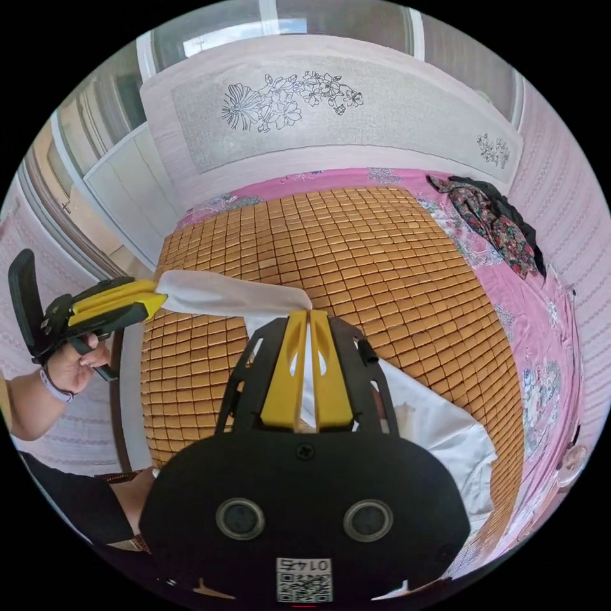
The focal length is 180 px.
the spot at [405, 379] vs the spot at [415, 177] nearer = The spot at [405, 379].
range the spot at [415, 177] to the spot at [405, 379] = 97.0 centimetres.
